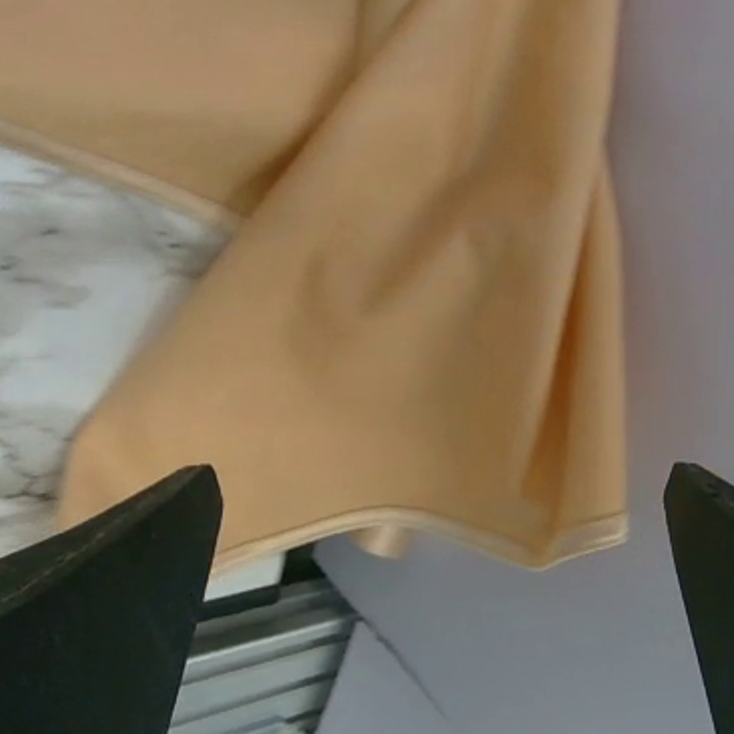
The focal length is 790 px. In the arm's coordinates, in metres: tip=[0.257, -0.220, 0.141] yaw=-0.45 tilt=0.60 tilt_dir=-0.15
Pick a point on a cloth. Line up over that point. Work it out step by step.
Cloth: pixel (359, 77)
Where the gripper would land: (214, 215)
Error right in the picture ~ 0.046 m
Error up in the picture ~ 0.033 m
Picture right, in the arm's axes = (cos(yaw), sin(yaw)) = (cos(-0.45), sin(-0.45)) = (0.900, -0.435)
Picture up, in the arm's axes = (-sin(yaw), cos(yaw)) = (0.435, 0.900)
Move = error right * picture right + error up * picture up = 0.046 * (0.900, -0.435) + 0.033 * (0.435, 0.900) = (0.056, 0.010) m
Target = tip + move = (0.257, -0.220) + (0.056, 0.010) = (0.313, -0.210) m
Length of the move = sqrt(0.056**2 + 0.010**2) = 0.057 m
Already lined up (within 0.02 m)? 0.057 >= 0.02, so no
